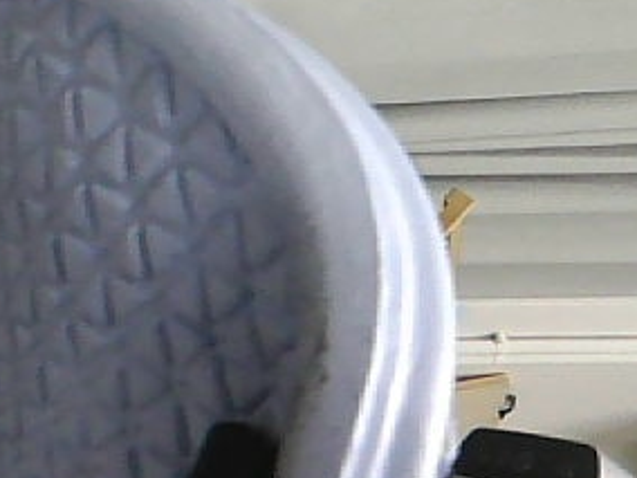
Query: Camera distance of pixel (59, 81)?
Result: 6.0 in
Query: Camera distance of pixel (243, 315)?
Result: 5.1 in
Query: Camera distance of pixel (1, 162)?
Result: 6.6 in
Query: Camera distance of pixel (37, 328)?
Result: 6.4 in
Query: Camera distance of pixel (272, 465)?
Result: 4.1 in
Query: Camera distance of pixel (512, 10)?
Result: 32.4 in
